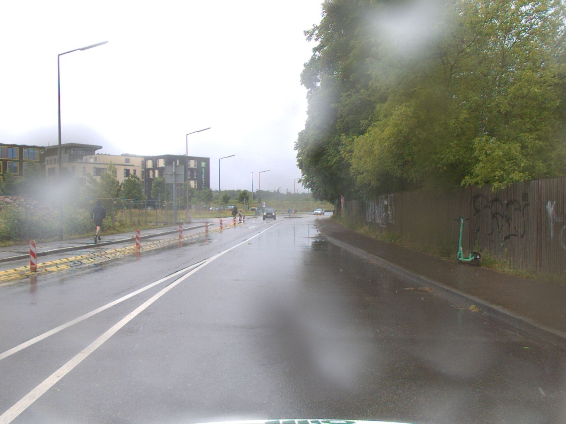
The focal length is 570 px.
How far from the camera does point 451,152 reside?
15090 mm

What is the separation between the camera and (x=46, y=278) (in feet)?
44.2

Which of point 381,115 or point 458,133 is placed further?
point 381,115

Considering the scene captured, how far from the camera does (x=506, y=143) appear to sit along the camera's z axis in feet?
44.8

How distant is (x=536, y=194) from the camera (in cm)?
1275

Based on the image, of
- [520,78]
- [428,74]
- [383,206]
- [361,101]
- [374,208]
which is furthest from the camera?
[374,208]

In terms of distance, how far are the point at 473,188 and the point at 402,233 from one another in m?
8.15

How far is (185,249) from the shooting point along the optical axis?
95.0ft

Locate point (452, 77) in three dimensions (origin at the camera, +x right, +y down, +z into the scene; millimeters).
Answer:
(4898, -3698, 16458)

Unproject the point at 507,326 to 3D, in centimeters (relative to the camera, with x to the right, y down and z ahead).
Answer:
(301, 147, 769)

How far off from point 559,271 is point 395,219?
46.8ft

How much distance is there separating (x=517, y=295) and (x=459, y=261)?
220 inches

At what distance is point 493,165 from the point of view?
13874 mm

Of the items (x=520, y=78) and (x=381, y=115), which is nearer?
(x=520, y=78)

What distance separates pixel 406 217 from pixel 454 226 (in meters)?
5.83

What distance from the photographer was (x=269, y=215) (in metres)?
74.1

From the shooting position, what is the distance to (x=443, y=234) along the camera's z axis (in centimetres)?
1731

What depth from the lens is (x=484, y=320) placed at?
26.8 feet

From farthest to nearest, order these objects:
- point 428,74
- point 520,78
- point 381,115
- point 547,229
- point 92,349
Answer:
point 381,115 > point 428,74 > point 520,78 > point 547,229 > point 92,349

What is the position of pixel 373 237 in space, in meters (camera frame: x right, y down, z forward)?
(4.23, 1.12, 26.76)

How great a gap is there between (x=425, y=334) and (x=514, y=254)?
7752 millimetres

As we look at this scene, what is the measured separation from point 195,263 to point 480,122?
332 inches
